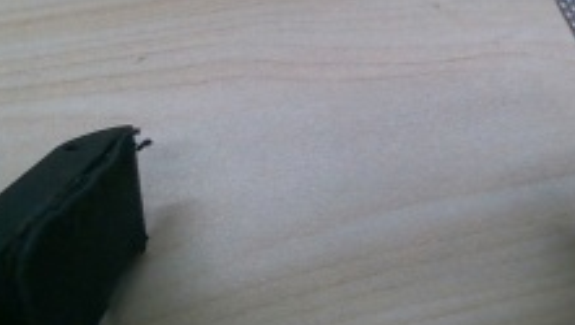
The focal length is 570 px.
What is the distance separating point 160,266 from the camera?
101 millimetres

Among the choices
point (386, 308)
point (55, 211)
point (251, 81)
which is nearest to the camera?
point (55, 211)

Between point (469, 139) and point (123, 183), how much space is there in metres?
0.064

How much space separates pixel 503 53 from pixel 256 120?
0.177 feet

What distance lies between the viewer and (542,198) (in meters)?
0.102

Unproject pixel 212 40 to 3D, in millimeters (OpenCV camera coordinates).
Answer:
(-16, -26, 121)

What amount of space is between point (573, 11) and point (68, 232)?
0.361 feet

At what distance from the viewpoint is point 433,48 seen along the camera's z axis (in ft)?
0.384

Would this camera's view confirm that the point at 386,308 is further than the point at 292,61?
No

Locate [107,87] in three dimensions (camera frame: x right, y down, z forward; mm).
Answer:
(-36, -16, 117)

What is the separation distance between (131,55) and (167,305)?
0.053 m

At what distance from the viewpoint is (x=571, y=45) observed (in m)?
0.115

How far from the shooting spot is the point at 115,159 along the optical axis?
0.080 metres

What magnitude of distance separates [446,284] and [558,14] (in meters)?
0.067

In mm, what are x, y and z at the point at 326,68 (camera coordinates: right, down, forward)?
(8, -20, 116)

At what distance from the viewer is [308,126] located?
0.364ft

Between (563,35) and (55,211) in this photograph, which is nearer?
(55,211)

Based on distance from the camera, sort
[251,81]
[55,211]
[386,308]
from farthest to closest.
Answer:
1. [251,81]
2. [386,308]
3. [55,211]

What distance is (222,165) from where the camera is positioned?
0.355ft

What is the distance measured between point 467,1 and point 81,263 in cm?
9.5

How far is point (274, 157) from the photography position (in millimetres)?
108

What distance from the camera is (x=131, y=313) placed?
0.321 feet
